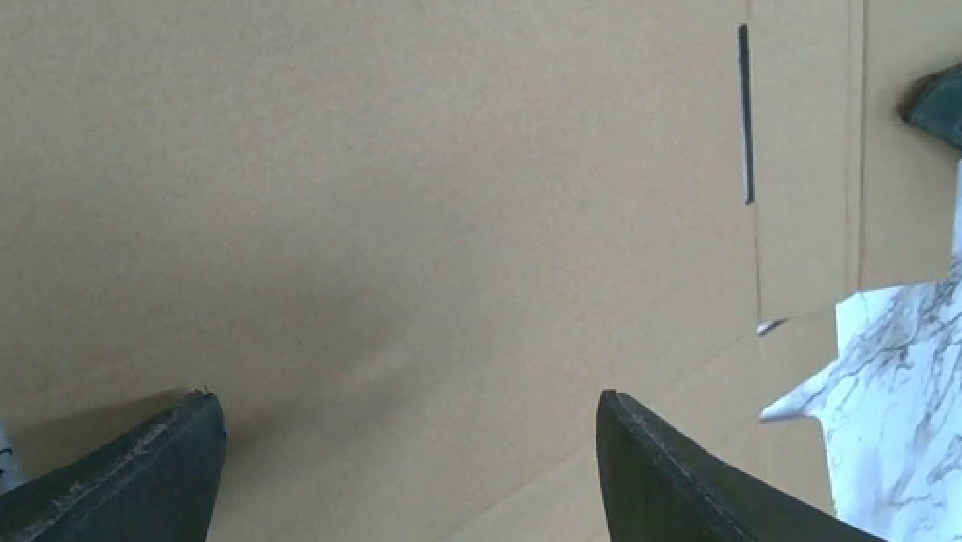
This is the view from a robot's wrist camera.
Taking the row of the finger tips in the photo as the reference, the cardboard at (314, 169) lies above it.
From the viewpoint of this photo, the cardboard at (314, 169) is 16 cm away.
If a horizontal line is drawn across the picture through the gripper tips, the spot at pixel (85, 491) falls below it.
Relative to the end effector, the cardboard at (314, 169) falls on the left.
